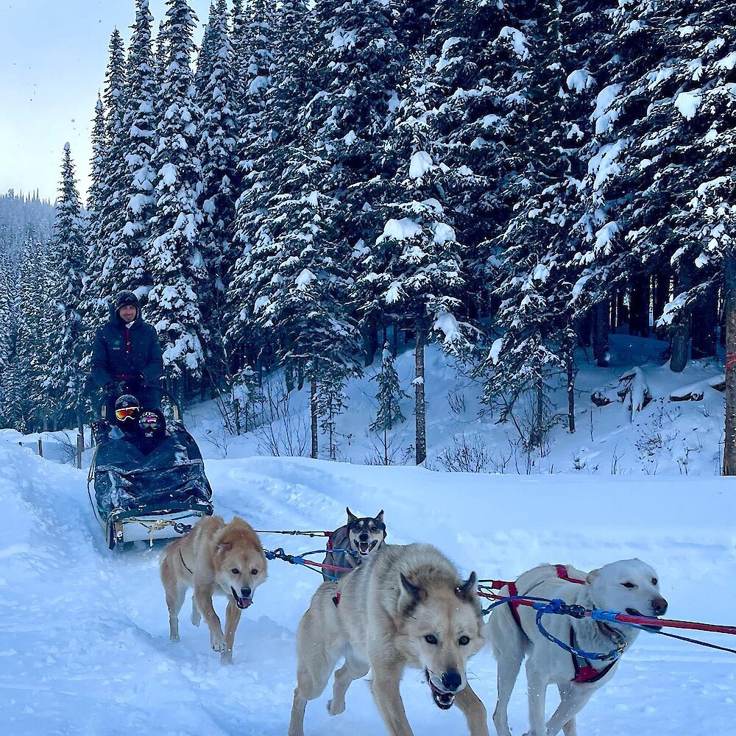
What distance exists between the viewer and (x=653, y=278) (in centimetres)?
2134

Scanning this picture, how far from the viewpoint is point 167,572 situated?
539 cm

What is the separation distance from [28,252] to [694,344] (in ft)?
240

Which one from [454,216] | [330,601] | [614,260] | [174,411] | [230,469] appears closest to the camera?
[330,601]

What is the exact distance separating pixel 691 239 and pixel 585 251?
4.17 m

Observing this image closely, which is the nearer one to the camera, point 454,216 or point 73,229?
point 454,216

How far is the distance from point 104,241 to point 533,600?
28.2m

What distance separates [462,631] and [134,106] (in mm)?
28088

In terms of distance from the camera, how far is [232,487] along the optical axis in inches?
411

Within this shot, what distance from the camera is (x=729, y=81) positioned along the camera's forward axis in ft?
35.4

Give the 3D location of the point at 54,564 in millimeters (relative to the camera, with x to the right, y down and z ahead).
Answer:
(-3557, 2223, 6812)

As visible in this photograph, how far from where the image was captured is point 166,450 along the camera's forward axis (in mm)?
7762

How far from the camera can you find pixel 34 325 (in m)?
47.8

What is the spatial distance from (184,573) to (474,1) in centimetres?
1739

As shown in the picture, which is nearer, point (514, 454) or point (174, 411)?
point (174, 411)

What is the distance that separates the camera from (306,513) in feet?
28.0

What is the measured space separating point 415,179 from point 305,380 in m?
8.89

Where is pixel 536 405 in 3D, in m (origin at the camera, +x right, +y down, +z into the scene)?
(5.08, 1.14, 18.16)

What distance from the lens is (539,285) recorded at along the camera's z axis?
1544cm

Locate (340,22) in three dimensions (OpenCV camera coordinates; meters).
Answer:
(-0.83, -10.45, 18.17)

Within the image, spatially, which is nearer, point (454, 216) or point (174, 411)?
point (174, 411)

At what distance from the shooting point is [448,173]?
15719 mm

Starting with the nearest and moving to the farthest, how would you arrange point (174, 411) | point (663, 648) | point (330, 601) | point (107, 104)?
point (330, 601), point (663, 648), point (174, 411), point (107, 104)
